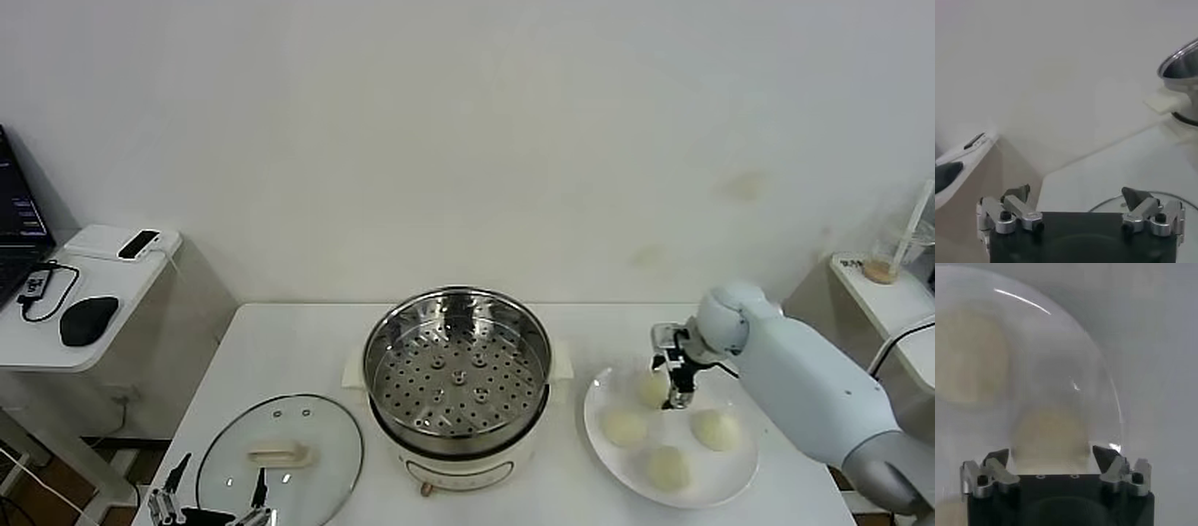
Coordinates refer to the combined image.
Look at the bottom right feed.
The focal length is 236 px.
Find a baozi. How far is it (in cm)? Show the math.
Pixel: (964, 357)
Edge pixels: (964, 306), (964, 405)
Size in the image = 405 − 306 = 99 px
Real size ≈ 9.1 cm
Depth = focal length × real size ÷ size in the image = 236 × 9.1 ÷ 99 = 21.7 cm
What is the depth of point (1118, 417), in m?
0.256
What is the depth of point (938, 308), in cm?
20.4
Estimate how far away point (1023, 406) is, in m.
0.245
